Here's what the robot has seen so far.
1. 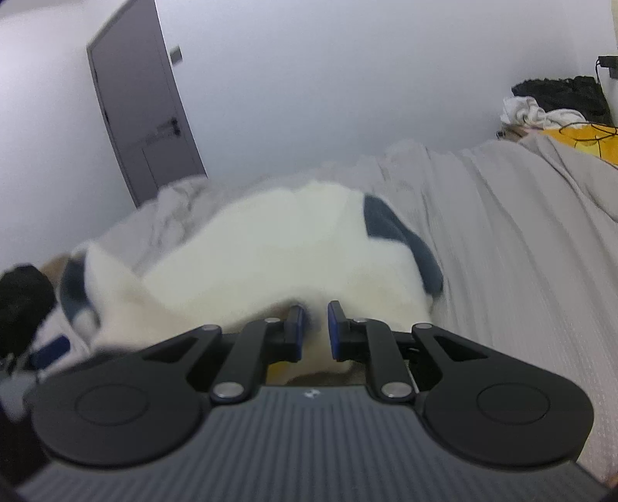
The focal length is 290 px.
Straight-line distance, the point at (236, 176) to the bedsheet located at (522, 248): one hundred fifty-five centimetres.
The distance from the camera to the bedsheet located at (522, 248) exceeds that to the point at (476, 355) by twenty-two centimetres.
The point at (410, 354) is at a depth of eight centimetres.
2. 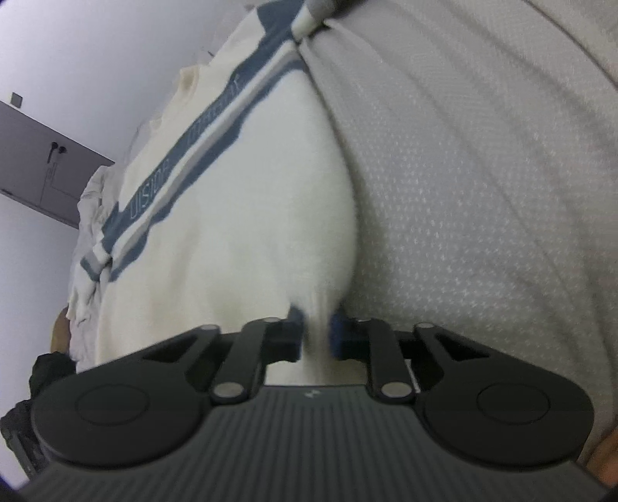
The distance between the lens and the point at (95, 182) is eighty-six centimetres.
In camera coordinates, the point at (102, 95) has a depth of one hundred centimetres.
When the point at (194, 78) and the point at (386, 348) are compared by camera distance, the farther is the point at (194, 78).
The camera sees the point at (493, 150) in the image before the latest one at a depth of fifty-seven centimetres.
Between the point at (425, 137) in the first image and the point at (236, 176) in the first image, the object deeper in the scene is the point at (236, 176) in the first image.
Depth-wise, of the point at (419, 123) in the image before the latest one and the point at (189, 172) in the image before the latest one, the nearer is the point at (419, 123) in the image before the latest one.
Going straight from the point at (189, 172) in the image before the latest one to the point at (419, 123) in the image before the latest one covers one hundred forty-four centimetres.
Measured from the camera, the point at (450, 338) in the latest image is eight centimetres away.
